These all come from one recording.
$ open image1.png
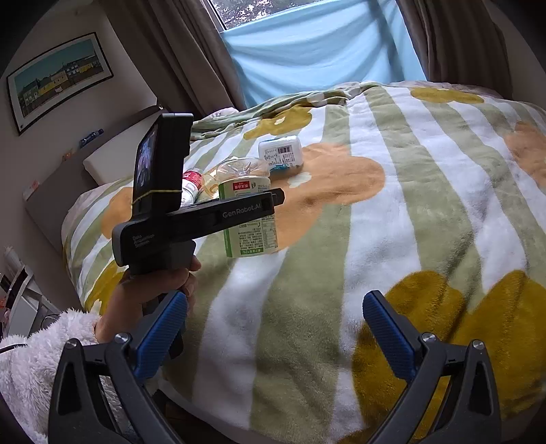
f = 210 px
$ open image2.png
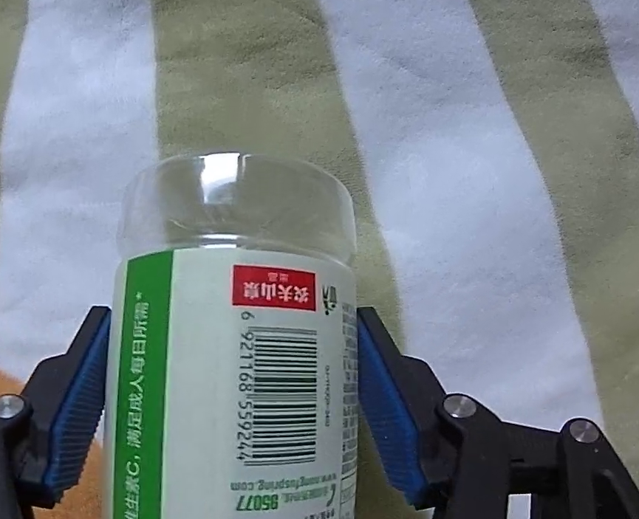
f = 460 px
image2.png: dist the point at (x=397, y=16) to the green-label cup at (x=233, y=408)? 0.177 metres.
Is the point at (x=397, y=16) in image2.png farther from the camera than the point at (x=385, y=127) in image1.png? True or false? False.
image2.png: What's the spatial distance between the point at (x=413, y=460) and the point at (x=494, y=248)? 0.103 metres.
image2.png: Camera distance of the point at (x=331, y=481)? 0.094 metres.
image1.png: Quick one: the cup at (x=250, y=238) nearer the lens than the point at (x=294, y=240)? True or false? True.
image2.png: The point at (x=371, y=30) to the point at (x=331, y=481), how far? 0.174 metres.
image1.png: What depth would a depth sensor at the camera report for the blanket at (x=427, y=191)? 0.205 metres.
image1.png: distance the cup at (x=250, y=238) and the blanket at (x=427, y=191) 0.220 metres.
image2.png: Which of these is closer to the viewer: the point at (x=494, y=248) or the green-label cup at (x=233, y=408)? The green-label cup at (x=233, y=408).
